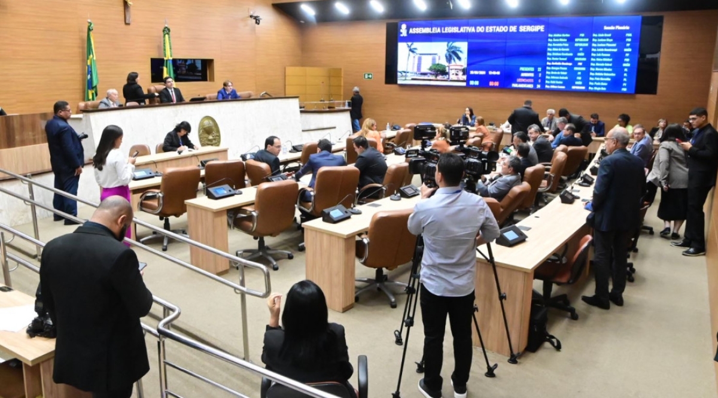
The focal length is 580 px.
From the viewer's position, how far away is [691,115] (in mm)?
6660

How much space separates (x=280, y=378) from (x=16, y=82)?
10.7m

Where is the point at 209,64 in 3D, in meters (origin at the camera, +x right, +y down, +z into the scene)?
(-3.82, -3.41, 14.77)

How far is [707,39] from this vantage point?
12.2 m

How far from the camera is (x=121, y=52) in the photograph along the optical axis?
12.4 m

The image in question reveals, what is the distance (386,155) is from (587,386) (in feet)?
20.1

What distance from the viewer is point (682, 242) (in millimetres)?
7043

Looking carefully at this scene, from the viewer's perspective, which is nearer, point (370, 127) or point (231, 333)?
point (231, 333)

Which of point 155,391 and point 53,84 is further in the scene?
point 53,84

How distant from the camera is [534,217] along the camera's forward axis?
5.49 meters

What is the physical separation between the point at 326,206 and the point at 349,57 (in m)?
11.4

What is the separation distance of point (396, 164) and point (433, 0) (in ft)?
28.6

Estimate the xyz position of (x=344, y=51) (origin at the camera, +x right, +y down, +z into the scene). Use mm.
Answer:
(-434, -4353, 17141)

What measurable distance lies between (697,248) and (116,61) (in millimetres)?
11243

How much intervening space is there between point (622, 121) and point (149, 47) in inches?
392

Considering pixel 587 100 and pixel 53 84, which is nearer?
pixel 53 84

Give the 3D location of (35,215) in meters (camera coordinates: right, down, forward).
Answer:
(-3.33, 0.17, 5.96)

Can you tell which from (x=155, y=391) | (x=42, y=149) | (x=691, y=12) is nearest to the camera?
(x=155, y=391)

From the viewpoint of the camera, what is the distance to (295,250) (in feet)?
21.8

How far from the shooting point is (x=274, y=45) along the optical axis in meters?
16.6

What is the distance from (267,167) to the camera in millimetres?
6820

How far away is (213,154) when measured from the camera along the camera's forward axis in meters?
9.16

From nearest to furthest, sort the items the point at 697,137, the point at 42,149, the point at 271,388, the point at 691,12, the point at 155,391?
the point at 271,388 → the point at 155,391 → the point at 697,137 → the point at 42,149 → the point at 691,12
